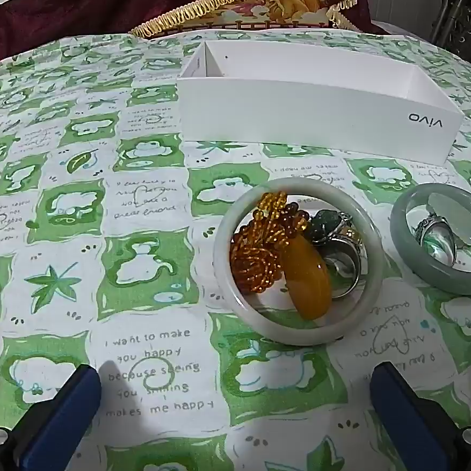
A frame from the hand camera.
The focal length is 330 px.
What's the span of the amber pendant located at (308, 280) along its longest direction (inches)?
1.3

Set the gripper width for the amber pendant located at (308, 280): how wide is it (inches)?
0.6

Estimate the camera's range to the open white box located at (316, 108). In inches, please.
6.9

